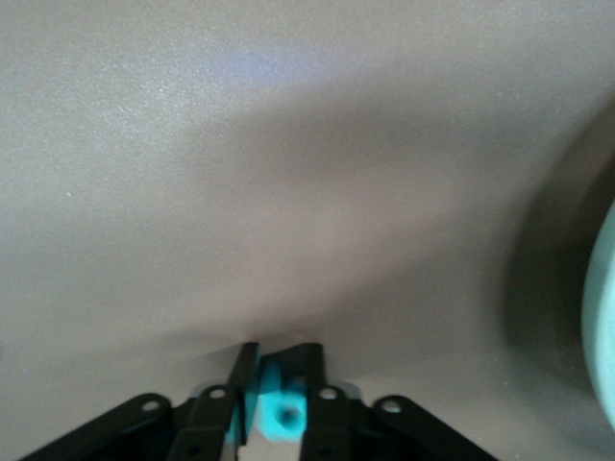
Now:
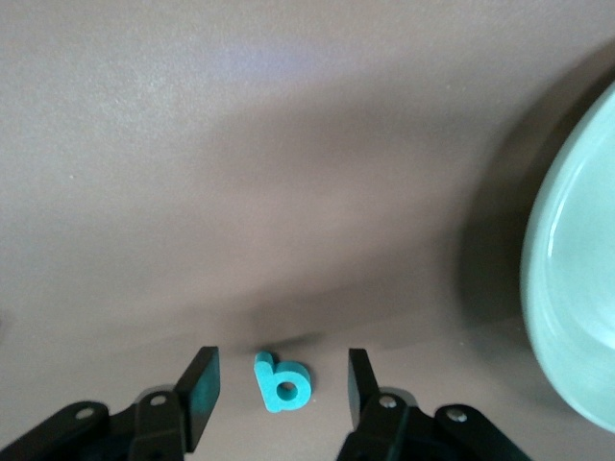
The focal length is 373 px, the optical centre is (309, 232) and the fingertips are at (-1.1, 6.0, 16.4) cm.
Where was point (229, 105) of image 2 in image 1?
[248, 114]
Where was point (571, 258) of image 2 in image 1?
out of view
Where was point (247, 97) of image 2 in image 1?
[269, 105]
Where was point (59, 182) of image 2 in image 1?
[55, 200]
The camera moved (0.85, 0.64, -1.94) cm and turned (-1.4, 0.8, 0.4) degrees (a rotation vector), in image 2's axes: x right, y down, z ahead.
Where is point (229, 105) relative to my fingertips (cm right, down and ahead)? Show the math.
Match in image 1: (248, 114)
Lens distortion: small
Corrected for the turn = (248, 114) rotated by (1.4, -0.8, -0.4) degrees = (241, 104)
Disparity in x = 241 - 229 = 12 px
Pixels from centre = 241 - 309 = -68 px
Depth = (focal length · move right - pixels from centre · move ahead) / disparity = (373 · 0.85 - (-68) · (-1.94)) / 12 = (317.05 - 131.92) / 12 = 185.13 / 12 = 15.4 cm
Right of the camera = (x - centre x) · depth / focal length = (229 - 309) · 15.4 / 373 = -3.3 cm
Down from the camera = (y - centre y) · depth / focal length = (105 - 232) · 15.4 / 373 = -5.2 cm
Offset = (right, down, depth) - fingertips = (-3.3, -5.2, 15.4) - (-1.1, 6.0, 16.4) = (-2.2, -11.2, -1.0) cm
Between the fingers? no
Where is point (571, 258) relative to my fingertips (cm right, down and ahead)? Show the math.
Match in image 1: out of view, so can't triangulate
Estimated depth ≈ 16.3 cm
Right of the camera ≈ 11.6 cm
Down from the camera ≈ 1.2 cm
Offset = (right, down, depth) - fingertips = (11.6, 1.2, 16.3) - (-1.1, 6.0, 16.4) = (12.7, -4.8, -0.1) cm
Between the fingers? no
